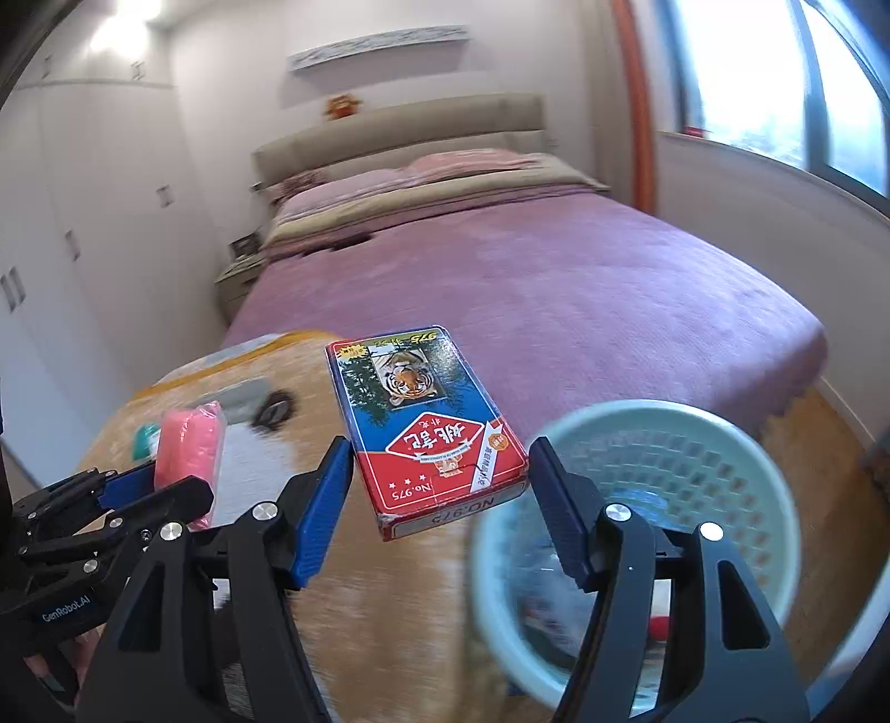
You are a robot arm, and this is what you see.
Question: Width of the red printed pack please. A rough figure will do.
Answer: approx. 54 mm

Question: need distance the pink packet @ 193,435 to the red printed pack @ 437,452
A rough figure will do.
Answer: approx. 122 mm

Question: How do the purple cover and the red printed pack compare, which is closer to the camera?
Answer: the red printed pack

